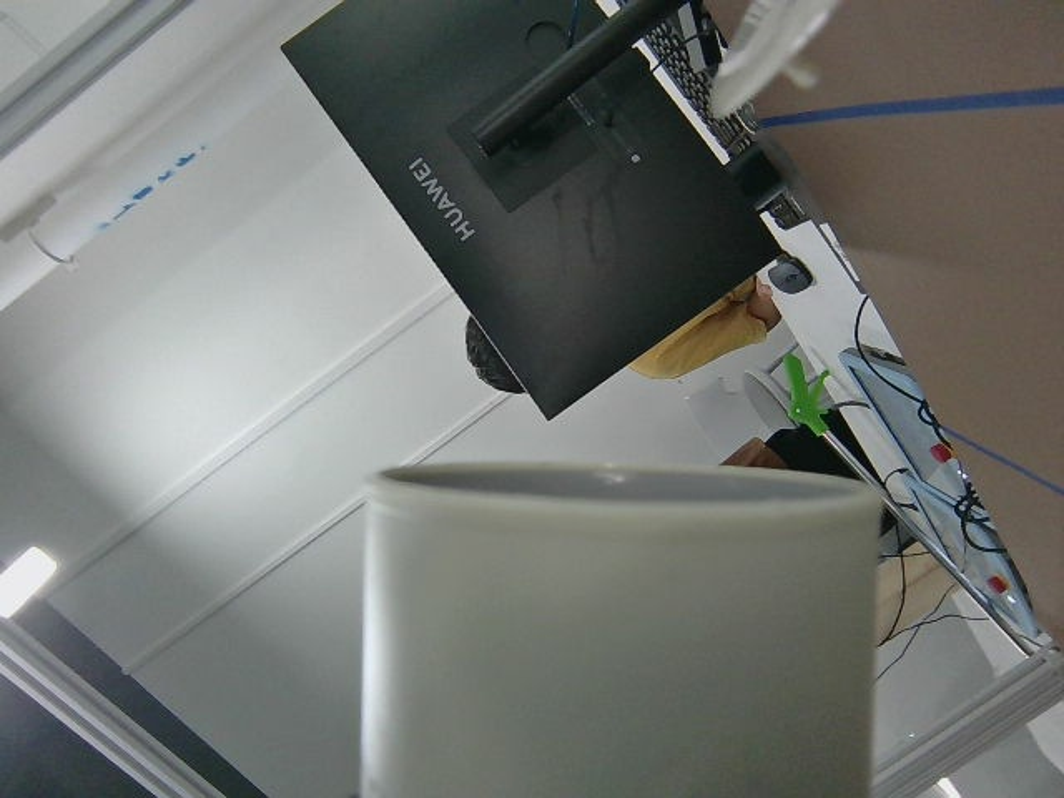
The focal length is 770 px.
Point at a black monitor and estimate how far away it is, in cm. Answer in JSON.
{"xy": [589, 236], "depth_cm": 83.6}
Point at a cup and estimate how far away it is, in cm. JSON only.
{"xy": [589, 630], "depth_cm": 9.4}
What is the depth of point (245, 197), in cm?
254.2
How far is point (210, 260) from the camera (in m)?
2.57
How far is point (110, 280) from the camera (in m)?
2.55
